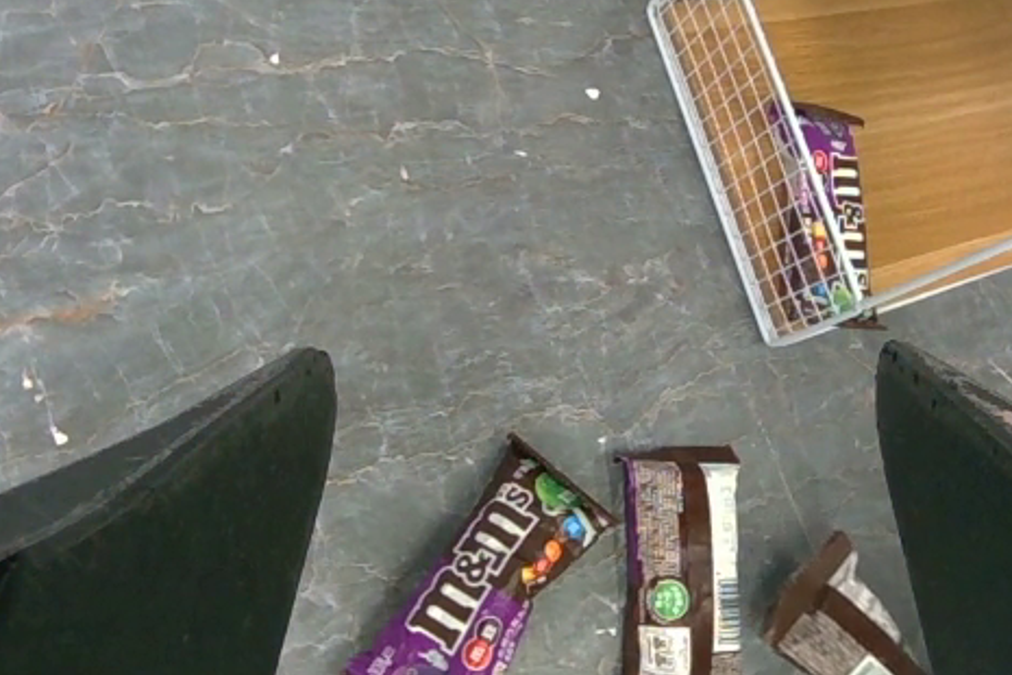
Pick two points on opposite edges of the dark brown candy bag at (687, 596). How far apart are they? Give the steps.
Physical size ≈ 5.0 cm
Opposite edges: (627, 596), (738, 596)
Size in the image = 738 − 627 = 111 px
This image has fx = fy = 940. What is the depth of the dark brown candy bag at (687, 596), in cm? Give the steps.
Distance = focal length × physical size / size in the image = 940 × 5.0 / 111 = 42.3 cm
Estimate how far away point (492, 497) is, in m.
0.399
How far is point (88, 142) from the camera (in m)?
0.395
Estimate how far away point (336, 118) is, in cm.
43.9
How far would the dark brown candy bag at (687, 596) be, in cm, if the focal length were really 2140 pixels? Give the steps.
Distance = focal length × physical size / size in the image = 2140 × 5.0 / 111 = 96.4 cm
